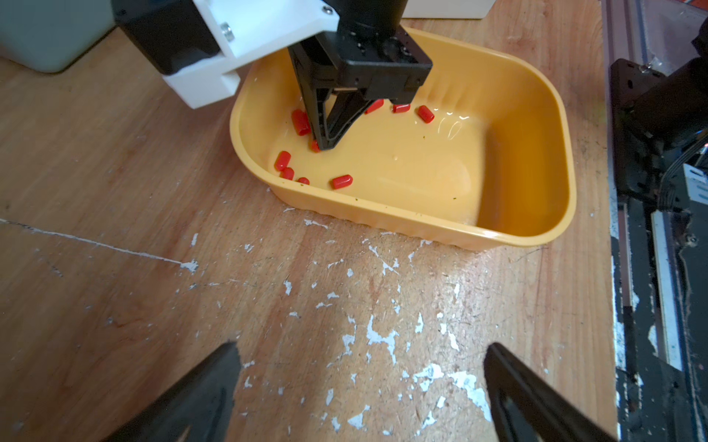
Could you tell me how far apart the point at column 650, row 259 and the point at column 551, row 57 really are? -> It comes to 256 millimetres.
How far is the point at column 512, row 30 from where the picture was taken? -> Roughly 341 millimetres.
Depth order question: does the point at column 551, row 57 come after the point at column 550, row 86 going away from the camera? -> Yes
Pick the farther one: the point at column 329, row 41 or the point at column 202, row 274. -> The point at column 202, row 274.
